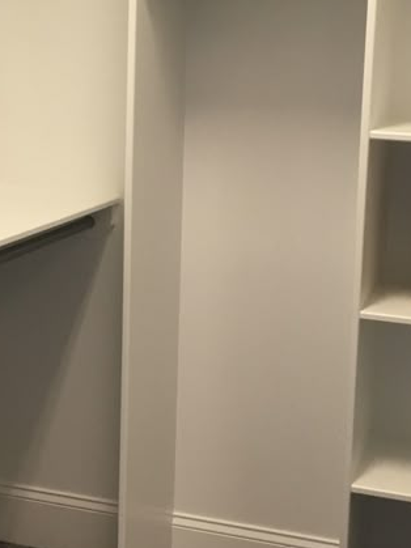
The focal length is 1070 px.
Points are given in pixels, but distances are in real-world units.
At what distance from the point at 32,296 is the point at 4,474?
56cm

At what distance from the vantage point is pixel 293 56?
273cm

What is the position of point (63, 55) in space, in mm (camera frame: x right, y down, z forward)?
(-388, -597, 2876)

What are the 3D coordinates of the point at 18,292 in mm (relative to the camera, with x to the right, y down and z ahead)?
(-537, 52, 3071)

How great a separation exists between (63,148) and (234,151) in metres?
0.48

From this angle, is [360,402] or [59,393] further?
[59,393]

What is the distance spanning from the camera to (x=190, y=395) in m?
3.01

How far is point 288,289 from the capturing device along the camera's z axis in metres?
2.86

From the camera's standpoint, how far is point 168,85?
270 cm

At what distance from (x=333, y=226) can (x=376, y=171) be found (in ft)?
1.16

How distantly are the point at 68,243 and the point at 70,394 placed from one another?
1.46ft

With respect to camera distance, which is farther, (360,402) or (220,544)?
(220,544)

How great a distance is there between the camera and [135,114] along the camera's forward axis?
8.16ft

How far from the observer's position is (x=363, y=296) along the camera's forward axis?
2.46 metres

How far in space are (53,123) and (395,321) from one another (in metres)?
1.12

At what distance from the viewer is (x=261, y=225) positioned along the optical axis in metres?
2.85

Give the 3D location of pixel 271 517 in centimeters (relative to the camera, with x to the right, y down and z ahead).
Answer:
(18, 67, 301)

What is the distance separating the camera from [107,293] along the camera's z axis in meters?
2.99

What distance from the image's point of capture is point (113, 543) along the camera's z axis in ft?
10.2

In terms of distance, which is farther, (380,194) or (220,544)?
(220,544)

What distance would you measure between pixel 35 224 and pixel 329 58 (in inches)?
34.4
